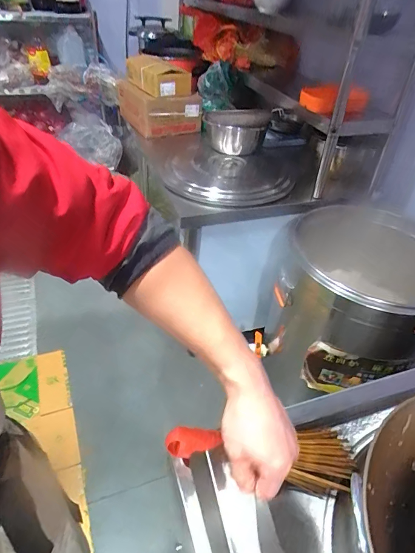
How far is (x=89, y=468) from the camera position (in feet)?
4.390

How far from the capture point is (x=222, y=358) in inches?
15.16

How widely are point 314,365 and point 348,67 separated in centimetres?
90.8

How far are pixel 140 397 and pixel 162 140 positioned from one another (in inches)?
43.37

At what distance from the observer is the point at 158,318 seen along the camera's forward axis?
1.336 feet

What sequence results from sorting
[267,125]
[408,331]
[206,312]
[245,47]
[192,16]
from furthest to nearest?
[192,16]
[245,47]
[267,125]
[408,331]
[206,312]

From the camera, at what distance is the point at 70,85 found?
1.991m

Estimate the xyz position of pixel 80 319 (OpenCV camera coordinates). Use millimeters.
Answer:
(-612, 210, 1779)

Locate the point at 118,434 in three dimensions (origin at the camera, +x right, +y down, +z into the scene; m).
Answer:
(-0.346, 0.615, 1.429)

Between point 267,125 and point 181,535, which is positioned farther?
point 267,125

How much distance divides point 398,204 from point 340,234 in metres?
0.233

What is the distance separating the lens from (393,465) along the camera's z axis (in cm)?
54.5

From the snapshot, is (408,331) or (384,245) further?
(384,245)

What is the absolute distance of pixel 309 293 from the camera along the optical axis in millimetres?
1048

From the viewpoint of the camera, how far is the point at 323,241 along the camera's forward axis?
1.356m

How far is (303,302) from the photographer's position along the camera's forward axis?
1104 millimetres

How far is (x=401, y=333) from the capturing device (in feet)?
3.227

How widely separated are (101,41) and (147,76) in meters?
0.916

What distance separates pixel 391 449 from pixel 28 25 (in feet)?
8.080

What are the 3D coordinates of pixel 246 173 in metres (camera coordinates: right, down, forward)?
(0.152, -0.406, 1.450)

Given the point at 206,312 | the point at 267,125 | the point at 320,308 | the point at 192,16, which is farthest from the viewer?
the point at 192,16

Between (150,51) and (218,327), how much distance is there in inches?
81.70

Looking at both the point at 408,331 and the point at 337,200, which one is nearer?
the point at 408,331
